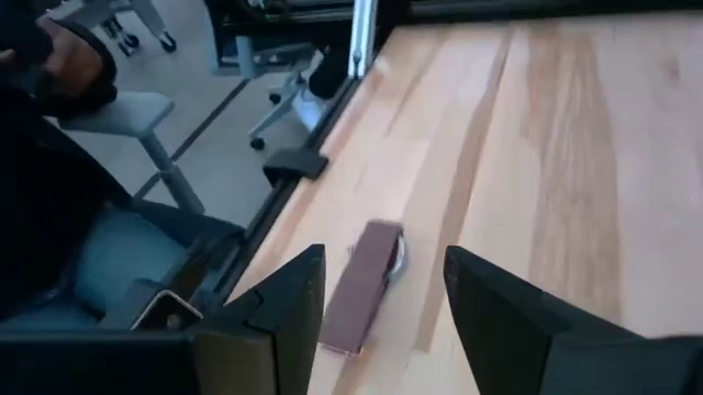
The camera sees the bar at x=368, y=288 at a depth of 20.7 centimetres.
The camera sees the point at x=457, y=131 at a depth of 30.7 centimetres.
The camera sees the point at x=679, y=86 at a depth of 28.2 centimetres.
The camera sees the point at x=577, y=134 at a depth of 27.4 centimetres.
